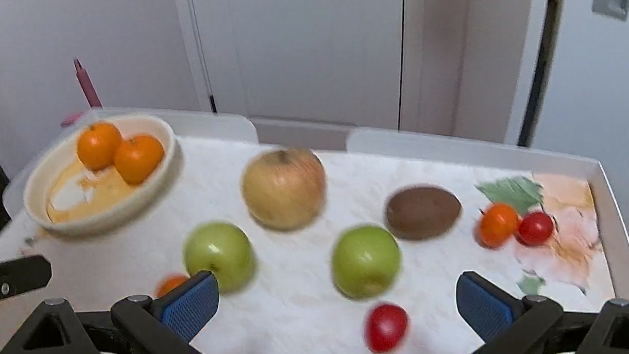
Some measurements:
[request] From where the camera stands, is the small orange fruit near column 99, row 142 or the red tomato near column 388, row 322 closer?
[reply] The closer one is the red tomato.
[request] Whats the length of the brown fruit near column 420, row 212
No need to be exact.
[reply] close to 6 centimetres
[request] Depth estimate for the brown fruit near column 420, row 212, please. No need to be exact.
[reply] About 31 centimetres.
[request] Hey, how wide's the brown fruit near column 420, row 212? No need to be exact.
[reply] Around 5 centimetres, I'd say.
